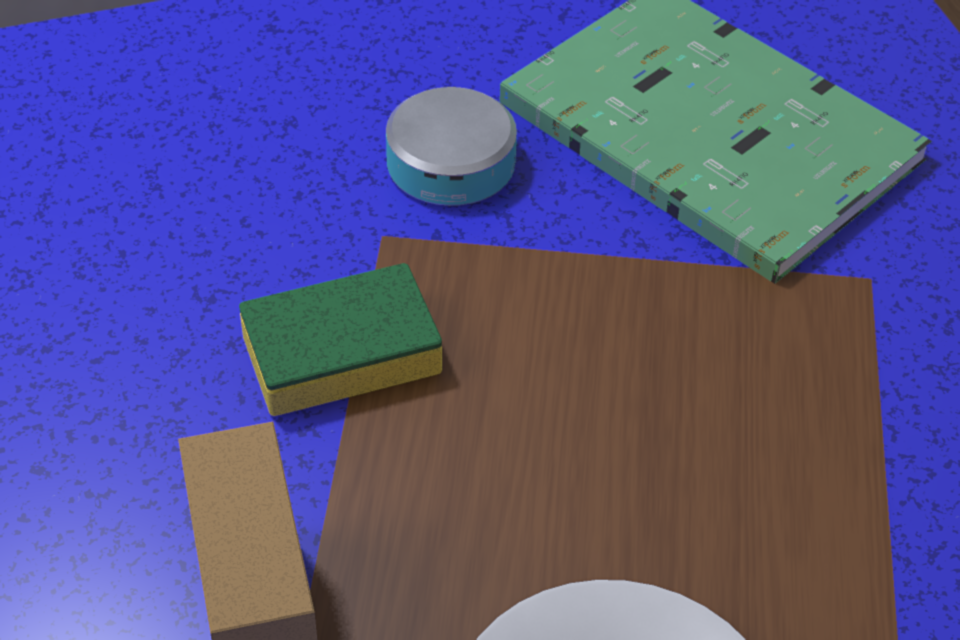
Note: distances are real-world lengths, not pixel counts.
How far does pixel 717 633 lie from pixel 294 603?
0.226 metres

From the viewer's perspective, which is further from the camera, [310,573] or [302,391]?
[302,391]

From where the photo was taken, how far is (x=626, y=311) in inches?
40.43

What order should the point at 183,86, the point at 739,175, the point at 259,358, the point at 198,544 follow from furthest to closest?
1. the point at 183,86
2. the point at 739,175
3. the point at 259,358
4. the point at 198,544

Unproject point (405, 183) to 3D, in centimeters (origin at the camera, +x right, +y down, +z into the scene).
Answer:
(-4.8, -8.8, 108.3)

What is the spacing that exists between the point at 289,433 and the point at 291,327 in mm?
62

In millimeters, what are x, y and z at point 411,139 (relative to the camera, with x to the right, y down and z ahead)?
(-44, -116, 1077)

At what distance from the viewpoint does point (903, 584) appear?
89.9 cm

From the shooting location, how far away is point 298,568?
786 mm

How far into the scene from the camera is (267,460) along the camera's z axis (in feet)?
2.715

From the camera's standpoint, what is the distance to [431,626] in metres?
0.875

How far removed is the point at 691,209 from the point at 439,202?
0.161m

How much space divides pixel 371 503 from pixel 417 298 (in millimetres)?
132

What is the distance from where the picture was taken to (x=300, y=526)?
36.09 inches

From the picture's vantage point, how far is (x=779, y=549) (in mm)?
912

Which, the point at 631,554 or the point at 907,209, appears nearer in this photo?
the point at 631,554

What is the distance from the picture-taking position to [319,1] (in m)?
1.228
